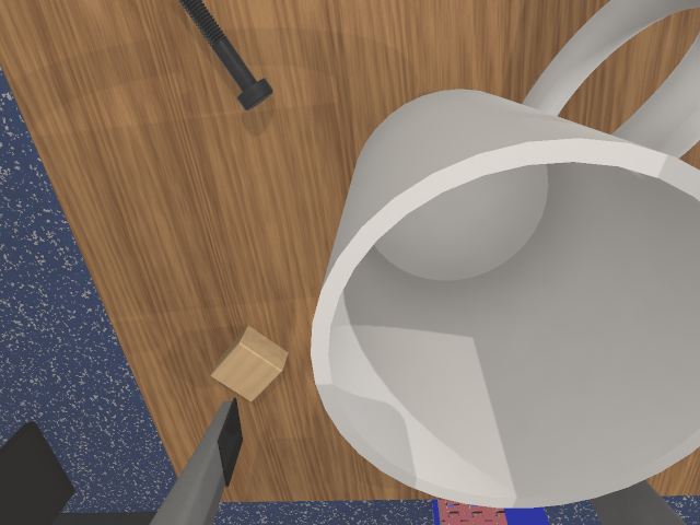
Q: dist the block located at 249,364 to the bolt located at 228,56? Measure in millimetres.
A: 116 millimeters
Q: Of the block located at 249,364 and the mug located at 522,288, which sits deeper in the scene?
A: the block
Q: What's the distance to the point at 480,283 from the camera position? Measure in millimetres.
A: 157 millimeters
